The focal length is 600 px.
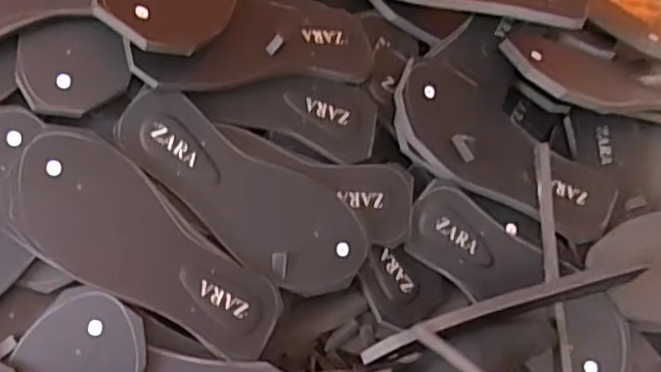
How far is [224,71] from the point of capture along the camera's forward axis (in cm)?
52.7

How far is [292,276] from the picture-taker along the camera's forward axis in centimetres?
52.9

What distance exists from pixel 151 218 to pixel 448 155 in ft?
0.993

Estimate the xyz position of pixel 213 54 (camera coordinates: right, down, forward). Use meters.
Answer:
(-0.105, -0.114, 0.519)

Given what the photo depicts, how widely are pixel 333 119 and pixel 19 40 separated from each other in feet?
0.958

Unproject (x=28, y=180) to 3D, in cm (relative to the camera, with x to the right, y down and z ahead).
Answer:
(-23.6, -0.6, 43.2)

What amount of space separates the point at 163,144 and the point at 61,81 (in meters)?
0.099

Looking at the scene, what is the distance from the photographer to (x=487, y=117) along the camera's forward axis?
65.5cm

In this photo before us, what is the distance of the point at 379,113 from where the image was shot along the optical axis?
625mm

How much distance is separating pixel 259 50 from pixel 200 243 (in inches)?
7.35

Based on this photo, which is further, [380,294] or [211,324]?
[380,294]

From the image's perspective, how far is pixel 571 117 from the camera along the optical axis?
718 mm

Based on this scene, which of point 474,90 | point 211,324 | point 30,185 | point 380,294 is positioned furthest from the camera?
point 474,90

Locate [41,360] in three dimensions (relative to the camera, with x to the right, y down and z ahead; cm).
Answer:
(-23.0, 13.9, 43.4)

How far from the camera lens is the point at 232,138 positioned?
0.530 metres

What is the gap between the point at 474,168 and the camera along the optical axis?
0.633m

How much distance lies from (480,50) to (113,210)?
424 millimetres

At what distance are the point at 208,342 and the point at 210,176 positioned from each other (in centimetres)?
14.3

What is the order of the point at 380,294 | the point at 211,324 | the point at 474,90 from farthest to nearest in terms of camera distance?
the point at 474,90, the point at 380,294, the point at 211,324

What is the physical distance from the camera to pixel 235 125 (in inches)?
21.20

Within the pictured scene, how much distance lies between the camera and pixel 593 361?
2.041 ft

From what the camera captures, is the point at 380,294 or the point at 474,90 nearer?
the point at 380,294

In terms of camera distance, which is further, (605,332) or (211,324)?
(605,332)
